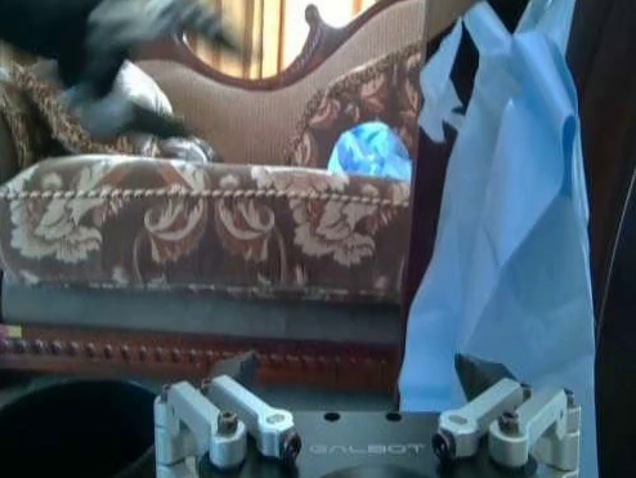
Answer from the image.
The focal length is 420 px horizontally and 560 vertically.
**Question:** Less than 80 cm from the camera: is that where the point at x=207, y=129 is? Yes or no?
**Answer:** no

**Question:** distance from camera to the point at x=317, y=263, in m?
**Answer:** 0.948 m

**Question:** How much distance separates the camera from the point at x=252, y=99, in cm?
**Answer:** 182.6 cm

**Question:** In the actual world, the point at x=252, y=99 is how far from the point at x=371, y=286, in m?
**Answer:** 1.099 m

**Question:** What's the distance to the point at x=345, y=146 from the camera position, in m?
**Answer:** 1.366 m

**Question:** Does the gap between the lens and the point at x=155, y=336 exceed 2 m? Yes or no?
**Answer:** no

